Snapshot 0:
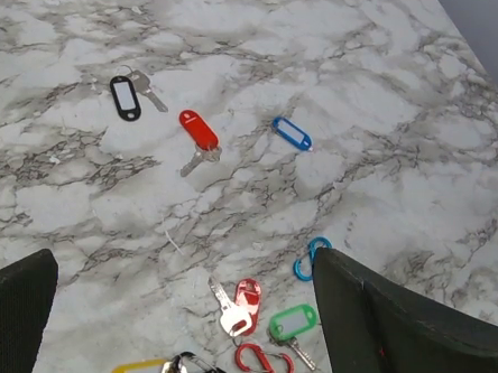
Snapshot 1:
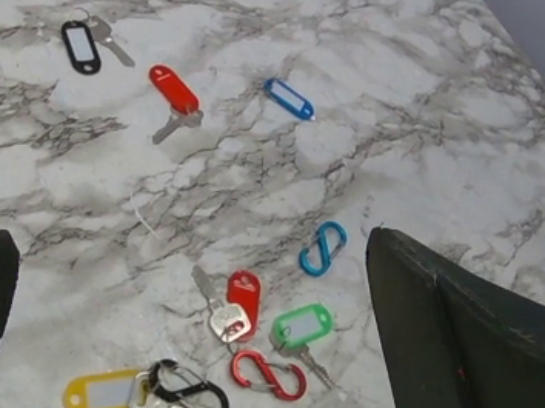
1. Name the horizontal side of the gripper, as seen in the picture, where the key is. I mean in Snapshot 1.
Left
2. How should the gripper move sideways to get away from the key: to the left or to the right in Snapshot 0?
Right
